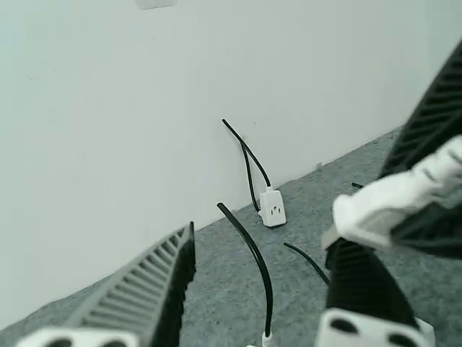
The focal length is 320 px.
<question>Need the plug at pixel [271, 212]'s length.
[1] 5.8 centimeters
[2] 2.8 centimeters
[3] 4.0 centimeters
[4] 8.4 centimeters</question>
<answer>[1]</answer>
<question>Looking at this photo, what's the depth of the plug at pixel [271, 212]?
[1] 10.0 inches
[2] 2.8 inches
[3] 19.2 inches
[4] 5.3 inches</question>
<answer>[3]</answer>
